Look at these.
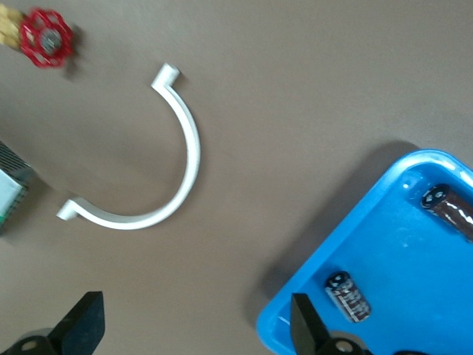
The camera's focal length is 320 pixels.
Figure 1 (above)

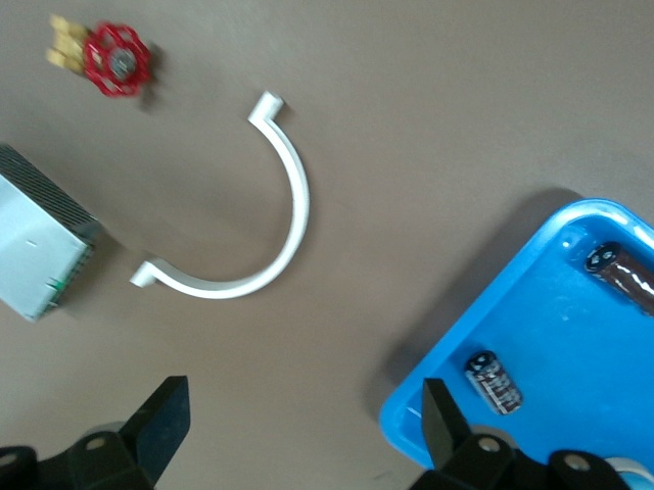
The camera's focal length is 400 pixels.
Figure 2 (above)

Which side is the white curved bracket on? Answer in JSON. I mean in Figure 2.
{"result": "left"}
